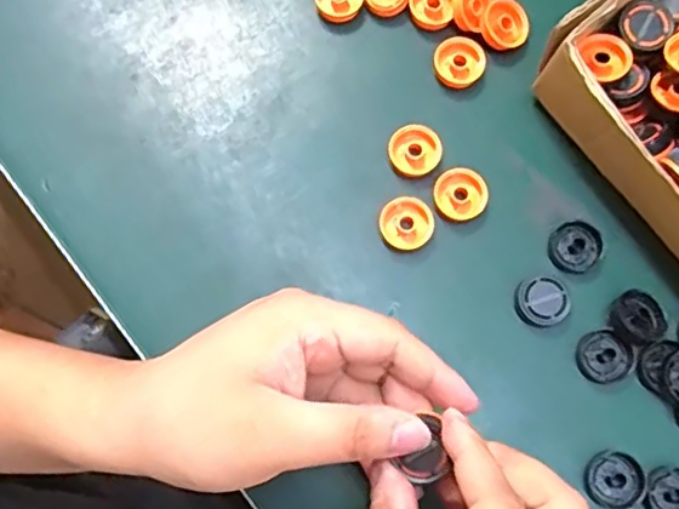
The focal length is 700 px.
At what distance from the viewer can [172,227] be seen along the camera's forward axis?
1.141 ft

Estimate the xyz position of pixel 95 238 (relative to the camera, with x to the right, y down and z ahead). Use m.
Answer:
(-0.121, -0.008, 0.347)

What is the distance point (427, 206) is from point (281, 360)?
12.1 cm

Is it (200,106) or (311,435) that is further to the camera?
(200,106)

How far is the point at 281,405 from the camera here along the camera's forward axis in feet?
0.830

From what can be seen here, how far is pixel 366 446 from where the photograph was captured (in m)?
0.257

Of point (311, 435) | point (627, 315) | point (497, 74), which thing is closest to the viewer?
point (311, 435)

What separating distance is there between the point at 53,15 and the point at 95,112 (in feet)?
0.204

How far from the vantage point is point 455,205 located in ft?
1.134

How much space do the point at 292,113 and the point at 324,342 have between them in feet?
0.481

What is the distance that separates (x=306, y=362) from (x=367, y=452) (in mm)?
40

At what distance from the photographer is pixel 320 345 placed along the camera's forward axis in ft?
0.867

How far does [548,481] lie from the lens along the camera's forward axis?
24.8cm

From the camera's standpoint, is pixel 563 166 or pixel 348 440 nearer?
pixel 348 440

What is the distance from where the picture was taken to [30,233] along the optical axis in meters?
0.709

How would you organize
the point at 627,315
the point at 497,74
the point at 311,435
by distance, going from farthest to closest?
the point at 497,74, the point at 627,315, the point at 311,435

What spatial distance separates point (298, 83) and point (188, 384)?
0.176m

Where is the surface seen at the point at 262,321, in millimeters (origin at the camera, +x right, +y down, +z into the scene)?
(-29, 26, 268)

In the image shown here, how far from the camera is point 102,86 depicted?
0.363 meters

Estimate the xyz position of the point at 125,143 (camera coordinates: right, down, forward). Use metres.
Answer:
(-0.109, -0.057, 0.357)

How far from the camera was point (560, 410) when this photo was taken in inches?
12.99

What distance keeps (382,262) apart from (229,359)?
0.351 feet
